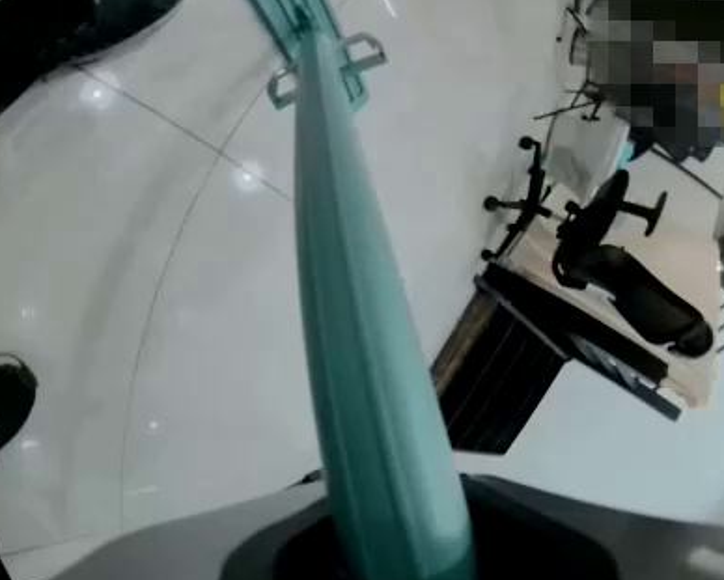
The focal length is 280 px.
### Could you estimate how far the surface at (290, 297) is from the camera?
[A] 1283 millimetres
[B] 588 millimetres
[B] 588 millimetres

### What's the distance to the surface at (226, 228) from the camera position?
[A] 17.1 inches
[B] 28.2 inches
[A] 17.1 inches

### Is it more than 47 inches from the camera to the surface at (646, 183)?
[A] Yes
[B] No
[A] Yes

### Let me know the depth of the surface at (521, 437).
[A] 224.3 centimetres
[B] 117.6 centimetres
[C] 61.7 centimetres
[A] 224.3 centimetres

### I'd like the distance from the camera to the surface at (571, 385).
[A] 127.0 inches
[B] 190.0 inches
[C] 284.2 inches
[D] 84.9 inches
[D] 84.9 inches

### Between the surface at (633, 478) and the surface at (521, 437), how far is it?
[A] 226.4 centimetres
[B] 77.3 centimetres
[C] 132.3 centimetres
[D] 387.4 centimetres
[C] 132.3 centimetres

